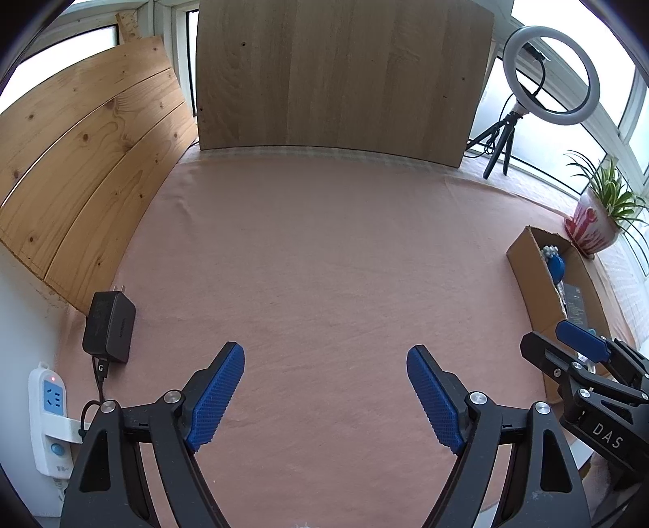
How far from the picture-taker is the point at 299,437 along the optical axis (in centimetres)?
17.5

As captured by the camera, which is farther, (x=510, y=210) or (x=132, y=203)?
(x=510, y=210)

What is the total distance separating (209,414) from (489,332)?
29.6 cm

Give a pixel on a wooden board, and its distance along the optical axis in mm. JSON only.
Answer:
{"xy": [340, 77], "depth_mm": 332}

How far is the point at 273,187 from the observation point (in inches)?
13.50

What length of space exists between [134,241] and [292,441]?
30.8cm

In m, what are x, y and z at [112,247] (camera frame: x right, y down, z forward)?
(-0.270, -0.038, 0.228)

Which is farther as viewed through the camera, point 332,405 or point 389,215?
point 389,215

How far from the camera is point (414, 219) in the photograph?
13.35 inches

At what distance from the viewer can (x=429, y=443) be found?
17.8 centimetres

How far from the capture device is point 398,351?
0.228 meters

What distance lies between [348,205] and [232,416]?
11.45 inches

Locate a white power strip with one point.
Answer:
[48,414]

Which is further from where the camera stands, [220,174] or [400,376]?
[220,174]

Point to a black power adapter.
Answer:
(110, 326)

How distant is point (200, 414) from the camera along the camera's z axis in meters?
0.064

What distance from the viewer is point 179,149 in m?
0.375

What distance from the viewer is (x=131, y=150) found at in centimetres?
24.6

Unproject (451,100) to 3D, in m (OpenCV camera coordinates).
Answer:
(0.249, -0.350, 0.358)

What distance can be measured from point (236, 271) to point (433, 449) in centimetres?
26.9
